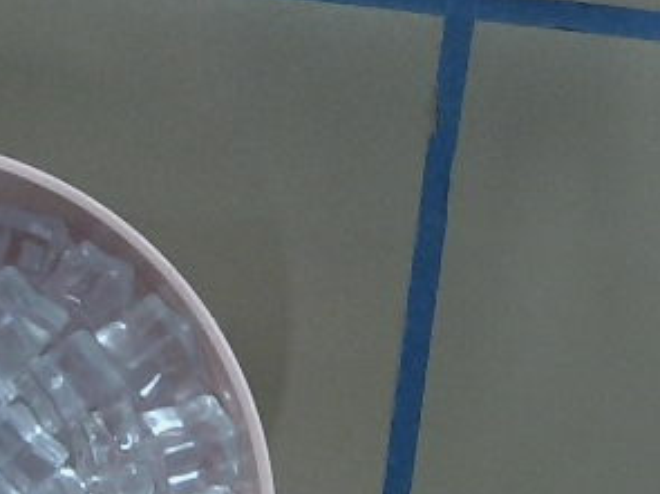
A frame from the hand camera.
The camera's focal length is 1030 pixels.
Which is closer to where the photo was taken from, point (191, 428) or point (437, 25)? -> Point (191, 428)
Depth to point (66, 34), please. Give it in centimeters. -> 35.9cm
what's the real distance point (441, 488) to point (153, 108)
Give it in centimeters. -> 16.7cm
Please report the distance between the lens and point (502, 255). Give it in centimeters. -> 36.3cm
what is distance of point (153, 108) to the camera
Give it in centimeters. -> 36.0cm
